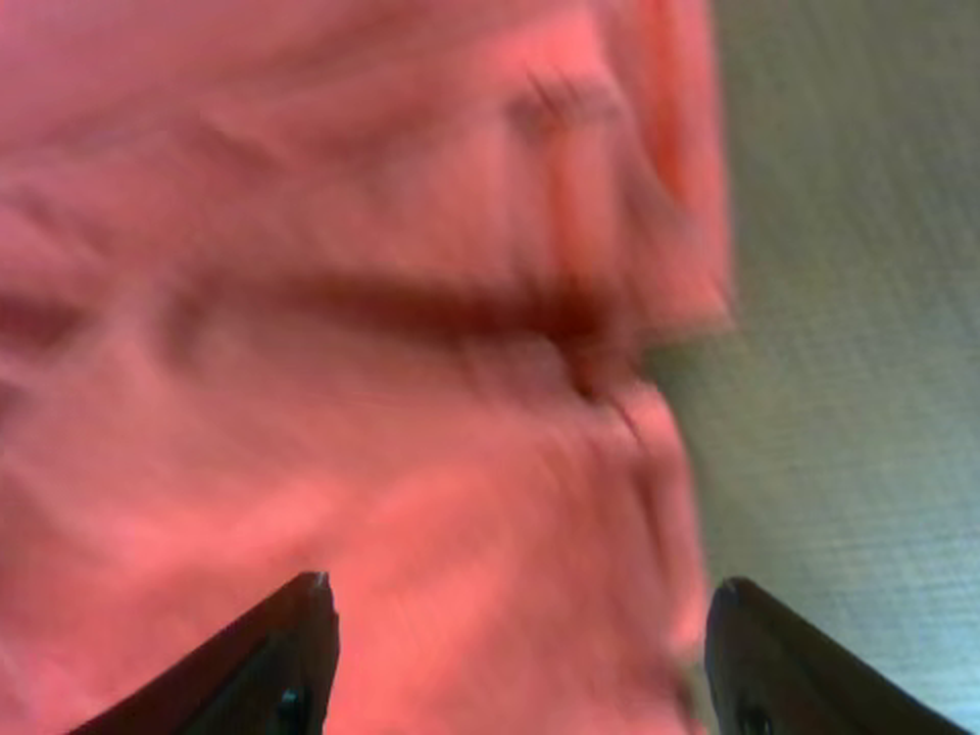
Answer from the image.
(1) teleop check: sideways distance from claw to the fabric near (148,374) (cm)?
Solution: 10.3 centimetres left
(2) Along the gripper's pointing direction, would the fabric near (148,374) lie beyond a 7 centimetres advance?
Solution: Yes
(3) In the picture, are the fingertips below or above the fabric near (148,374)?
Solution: Below
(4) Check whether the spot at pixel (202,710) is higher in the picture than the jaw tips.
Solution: No
